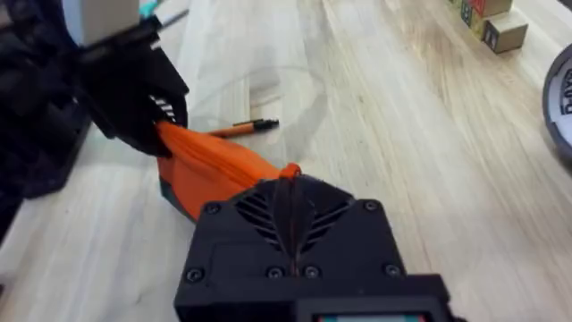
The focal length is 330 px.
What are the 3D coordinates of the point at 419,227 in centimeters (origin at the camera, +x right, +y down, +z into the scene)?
(11.2, 6.2, 28.4)

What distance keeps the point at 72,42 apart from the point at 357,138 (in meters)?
0.280

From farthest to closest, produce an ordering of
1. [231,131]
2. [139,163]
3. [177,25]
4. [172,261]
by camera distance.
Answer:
[177,25]
[139,163]
[231,131]
[172,261]

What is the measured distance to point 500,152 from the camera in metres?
0.304

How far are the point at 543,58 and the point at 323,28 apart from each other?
29.2cm

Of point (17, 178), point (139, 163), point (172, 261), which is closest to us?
point (172, 261)

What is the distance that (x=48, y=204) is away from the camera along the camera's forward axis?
459 mm

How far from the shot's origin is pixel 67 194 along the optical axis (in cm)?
45.8

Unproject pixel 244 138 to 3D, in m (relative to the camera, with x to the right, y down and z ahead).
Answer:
(-0.059, -0.023, 0.419)

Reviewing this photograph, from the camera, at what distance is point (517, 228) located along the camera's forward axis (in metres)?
0.260

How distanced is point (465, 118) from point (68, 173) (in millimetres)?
532

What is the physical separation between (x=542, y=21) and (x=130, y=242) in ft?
1.794

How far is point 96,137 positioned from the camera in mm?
523

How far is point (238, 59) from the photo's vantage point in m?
0.535

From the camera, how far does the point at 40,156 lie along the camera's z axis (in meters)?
0.511

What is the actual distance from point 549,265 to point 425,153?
0.433 ft

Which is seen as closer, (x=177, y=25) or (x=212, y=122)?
(x=212, y=122)

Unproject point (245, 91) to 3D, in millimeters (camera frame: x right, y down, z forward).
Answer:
(-65, -94, 477)

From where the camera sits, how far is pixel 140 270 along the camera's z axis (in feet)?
1.134

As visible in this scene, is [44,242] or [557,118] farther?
[44,242]

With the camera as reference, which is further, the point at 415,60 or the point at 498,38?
the point at 415,60

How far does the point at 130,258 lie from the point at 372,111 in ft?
1.042

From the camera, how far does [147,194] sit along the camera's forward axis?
1.347 ft
